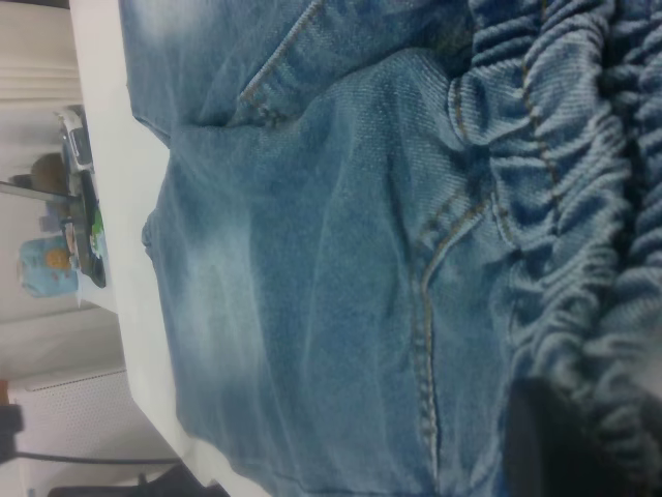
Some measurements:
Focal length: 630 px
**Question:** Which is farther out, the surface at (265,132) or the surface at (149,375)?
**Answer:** the surface at (149,375)

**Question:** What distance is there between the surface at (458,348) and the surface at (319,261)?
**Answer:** approx. 8.7 cm

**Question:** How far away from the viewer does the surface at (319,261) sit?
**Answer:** approx. 26.0 cm

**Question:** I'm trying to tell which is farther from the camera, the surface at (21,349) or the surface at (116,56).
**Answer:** the surface at (21,349)

